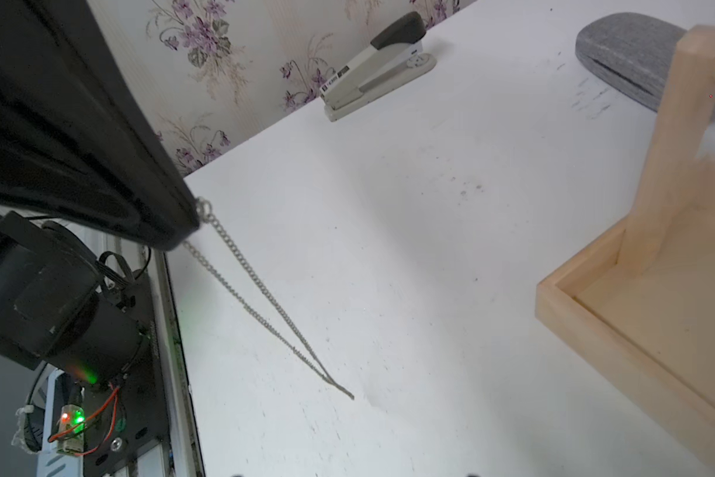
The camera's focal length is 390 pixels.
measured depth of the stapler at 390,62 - 48.7 cm.
